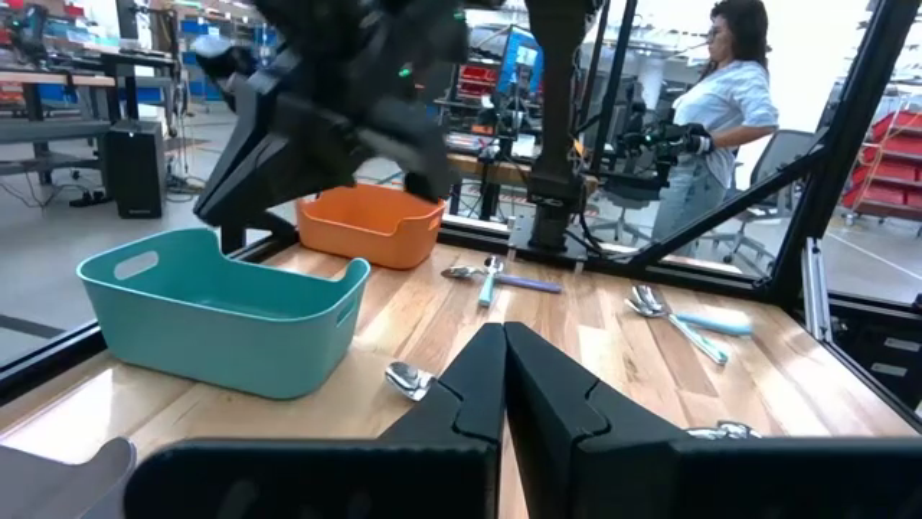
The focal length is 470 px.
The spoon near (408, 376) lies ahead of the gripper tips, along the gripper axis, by 236 mm.
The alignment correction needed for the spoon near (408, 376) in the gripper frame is 57 mm left and 165 mm down.
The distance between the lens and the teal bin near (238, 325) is 334 mm.
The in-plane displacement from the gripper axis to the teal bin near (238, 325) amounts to 173 mm left and 99 mm down.
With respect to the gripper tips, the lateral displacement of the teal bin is 173 mm left.
